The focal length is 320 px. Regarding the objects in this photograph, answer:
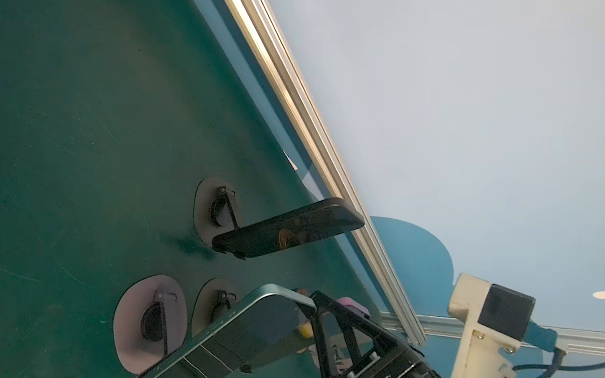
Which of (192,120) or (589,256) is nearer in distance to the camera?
(192,120)

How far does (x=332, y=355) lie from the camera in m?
0.232

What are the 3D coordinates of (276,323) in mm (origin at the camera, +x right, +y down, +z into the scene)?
(-21, 94, 234)

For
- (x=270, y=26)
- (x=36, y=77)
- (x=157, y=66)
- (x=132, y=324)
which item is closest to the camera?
(x=36, y=77)

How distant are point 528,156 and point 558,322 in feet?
1.484

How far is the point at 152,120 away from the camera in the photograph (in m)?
0.304

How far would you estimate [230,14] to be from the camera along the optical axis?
0.372 meters

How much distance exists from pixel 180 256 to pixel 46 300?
5.13 inches

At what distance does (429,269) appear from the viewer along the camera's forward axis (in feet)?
2.354

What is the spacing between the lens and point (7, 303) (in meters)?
0.180

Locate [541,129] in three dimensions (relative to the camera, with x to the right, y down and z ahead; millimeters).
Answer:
(274, -63, 449)

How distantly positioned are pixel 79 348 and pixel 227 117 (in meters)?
0.289

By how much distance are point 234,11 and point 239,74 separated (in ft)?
0.369

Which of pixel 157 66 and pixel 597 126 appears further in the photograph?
pixel 597 126

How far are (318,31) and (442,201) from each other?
1.064ft

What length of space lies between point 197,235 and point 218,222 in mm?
34

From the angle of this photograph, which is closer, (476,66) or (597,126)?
(476,66)

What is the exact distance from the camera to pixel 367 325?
0.766 ft

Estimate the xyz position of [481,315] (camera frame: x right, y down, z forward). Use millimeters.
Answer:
(119, 82, 244)

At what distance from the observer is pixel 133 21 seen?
0.982 feet

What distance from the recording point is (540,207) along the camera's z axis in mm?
538

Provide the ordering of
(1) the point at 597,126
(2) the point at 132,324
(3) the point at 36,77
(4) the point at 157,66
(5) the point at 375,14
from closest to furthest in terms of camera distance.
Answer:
(3) the point at 36,77 → (2) the point at 132,324 → (4) the point at 157,66 → (5) the point at 375,14 → (1) the point at 597,126

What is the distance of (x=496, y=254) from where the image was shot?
63.4 cm
